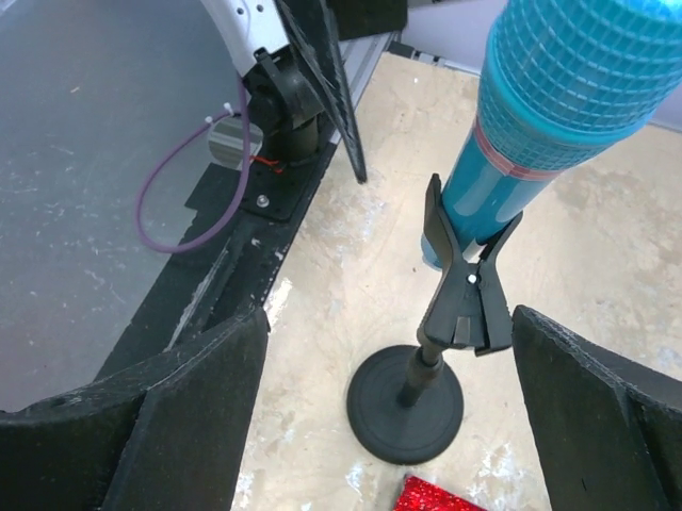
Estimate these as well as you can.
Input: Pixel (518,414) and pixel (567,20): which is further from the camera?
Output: Pixel (518,414)
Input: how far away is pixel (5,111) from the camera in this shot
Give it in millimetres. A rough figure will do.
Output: 603 millimetres
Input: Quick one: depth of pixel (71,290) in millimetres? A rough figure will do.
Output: 488 millimetres
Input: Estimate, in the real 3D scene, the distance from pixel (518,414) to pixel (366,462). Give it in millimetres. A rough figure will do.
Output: 152 millimetres
